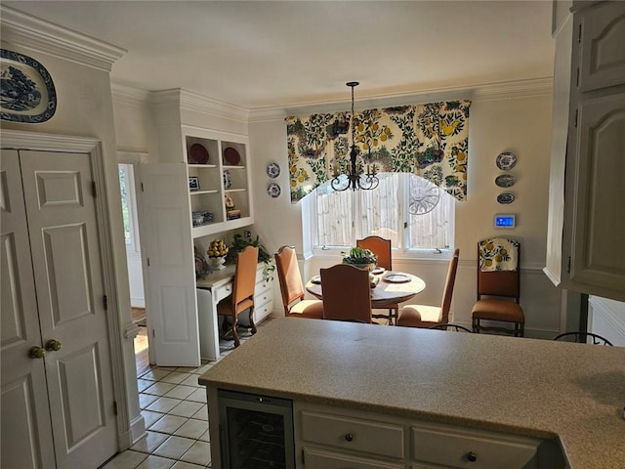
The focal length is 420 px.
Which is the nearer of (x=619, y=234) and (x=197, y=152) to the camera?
(x=619, y=234)

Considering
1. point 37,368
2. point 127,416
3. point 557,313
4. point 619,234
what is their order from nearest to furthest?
point 619,234 < point 37,368 < point 127,416 < point 557,313

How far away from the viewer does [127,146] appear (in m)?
3.69

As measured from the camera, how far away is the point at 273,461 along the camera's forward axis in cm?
192

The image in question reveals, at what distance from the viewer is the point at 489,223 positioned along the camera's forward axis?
4.39 m

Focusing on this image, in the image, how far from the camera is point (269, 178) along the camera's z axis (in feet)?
16.8

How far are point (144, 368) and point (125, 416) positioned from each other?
130 centimetres

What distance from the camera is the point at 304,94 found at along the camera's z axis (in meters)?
4.18

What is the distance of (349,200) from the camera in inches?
201

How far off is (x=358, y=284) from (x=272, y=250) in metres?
2.13

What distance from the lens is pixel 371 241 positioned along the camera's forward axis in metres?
4.76

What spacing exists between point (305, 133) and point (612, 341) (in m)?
3.47

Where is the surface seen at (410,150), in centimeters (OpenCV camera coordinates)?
(105, -89, 447)

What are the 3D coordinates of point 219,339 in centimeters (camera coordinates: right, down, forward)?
(-102, 115, 461)

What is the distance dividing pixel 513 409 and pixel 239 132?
4.17 m

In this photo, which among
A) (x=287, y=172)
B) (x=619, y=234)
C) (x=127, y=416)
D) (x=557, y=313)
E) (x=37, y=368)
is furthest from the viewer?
(x=287, y=172)

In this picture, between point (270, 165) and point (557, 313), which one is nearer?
point (557, 313)

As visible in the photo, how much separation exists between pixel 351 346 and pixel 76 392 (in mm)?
1652

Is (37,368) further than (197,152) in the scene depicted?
No

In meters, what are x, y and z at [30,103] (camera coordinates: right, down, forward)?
(-1.46, -0.68, 2.17)

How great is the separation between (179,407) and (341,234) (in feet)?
8.98

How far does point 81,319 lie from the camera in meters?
2.50

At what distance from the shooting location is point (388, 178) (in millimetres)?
4883
